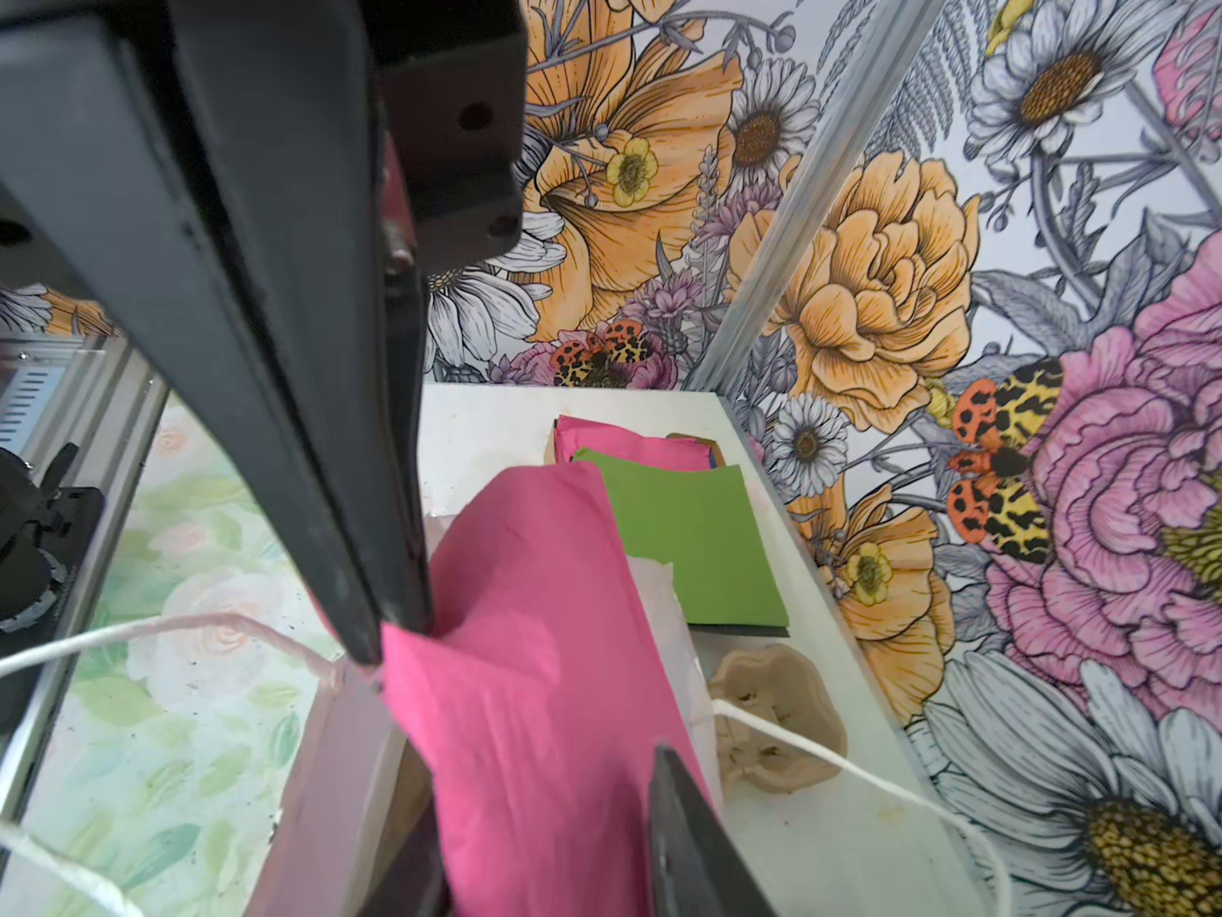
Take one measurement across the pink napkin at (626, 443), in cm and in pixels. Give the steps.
True span ≈ 19.2 cm
Opposite edges: (554, 439), (709, 448)
Span in pixels = sqrt((709 - 554)^2 + (448 - 439)^2) = 155 px
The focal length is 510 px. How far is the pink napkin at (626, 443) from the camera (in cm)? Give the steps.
Distance from the camera = focal length * true span / span in pixels = 510 * 19.2 / 155 = 63.2 cm
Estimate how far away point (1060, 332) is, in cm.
40.6
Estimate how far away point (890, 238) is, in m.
0.54
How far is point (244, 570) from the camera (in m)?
0.46
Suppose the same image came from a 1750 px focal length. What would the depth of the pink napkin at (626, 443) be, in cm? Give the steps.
Distance from the camera = focal length * true span / span in pixels = 1750 * 19.2 / 155 = 216.8 cm
